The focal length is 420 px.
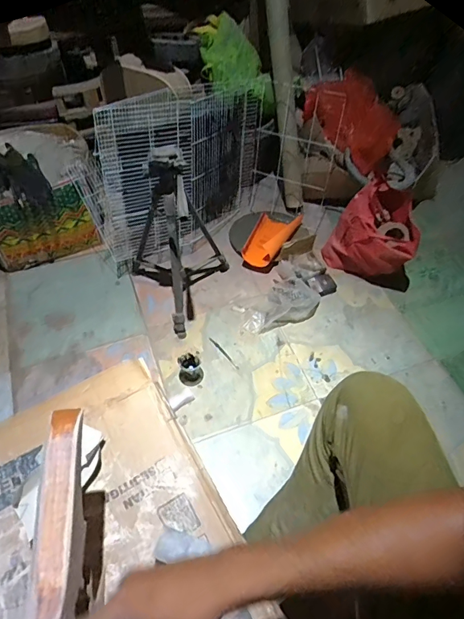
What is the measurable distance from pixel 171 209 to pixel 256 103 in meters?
0.585

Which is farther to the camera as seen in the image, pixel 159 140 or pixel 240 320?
pixel 240 320

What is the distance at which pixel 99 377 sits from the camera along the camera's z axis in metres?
0.758

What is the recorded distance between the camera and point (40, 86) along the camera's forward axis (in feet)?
4.426

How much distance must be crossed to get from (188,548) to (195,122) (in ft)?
3.486

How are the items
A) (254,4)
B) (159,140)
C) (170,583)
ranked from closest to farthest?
(170,583) → (159,140) → (254,4)

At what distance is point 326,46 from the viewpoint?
1649 millimetres

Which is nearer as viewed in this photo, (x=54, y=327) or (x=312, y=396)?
(x=312, y=396)

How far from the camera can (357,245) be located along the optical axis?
1.342 m

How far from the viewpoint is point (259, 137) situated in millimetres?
1463

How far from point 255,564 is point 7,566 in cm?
41.9

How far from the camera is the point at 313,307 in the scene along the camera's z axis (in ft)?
4.352

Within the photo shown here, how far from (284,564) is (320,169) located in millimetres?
1352

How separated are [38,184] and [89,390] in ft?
2.506

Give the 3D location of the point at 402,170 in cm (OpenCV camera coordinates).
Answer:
(63.0, -51.4, 155.8)

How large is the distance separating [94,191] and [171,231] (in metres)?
0.396

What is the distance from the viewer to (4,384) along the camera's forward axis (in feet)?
3.891

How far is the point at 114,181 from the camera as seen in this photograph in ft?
3.868

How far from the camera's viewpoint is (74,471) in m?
0.440

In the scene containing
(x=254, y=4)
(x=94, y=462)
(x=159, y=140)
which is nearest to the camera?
(x=94, y=462)

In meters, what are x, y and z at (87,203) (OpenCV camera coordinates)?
(-0.456, -0.337, 1.328)

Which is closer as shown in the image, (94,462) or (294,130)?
(94,462)

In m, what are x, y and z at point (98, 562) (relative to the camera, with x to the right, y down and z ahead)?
(-0.185, 0.350, 0.583)
